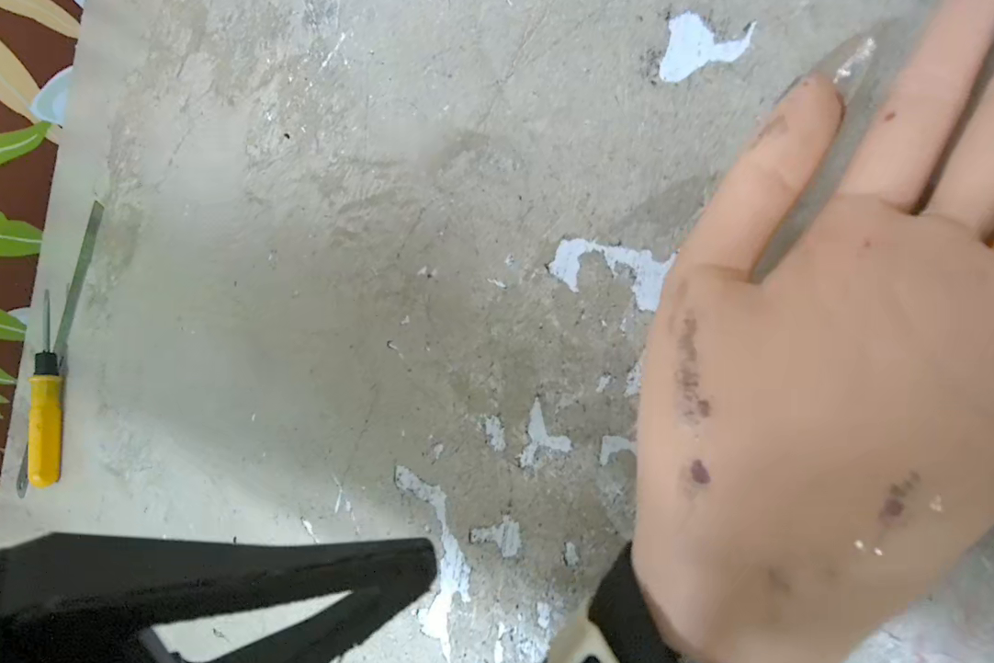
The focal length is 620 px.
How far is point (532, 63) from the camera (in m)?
0.233
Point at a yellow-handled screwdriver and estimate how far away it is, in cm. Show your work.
Position in the image: (48, 382)
Endpoints: (43, 486), (49, 294)
Span in pixels = √((49 − 43)² + (486 − 294)²) = 192 px
Real span ≈ 14.6 cm
Depth = focal length × real span ÷ span in pixels = 620 × 14.6 ÷ 192 = 47.1 cm
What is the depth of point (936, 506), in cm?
11.9
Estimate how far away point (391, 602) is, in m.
0.158
